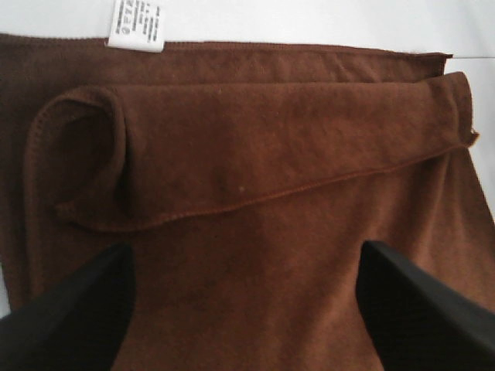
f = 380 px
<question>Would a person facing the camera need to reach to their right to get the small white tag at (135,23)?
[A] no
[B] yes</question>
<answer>B</answer>
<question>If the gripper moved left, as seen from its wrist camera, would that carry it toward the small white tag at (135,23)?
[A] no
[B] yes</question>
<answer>B</answer>
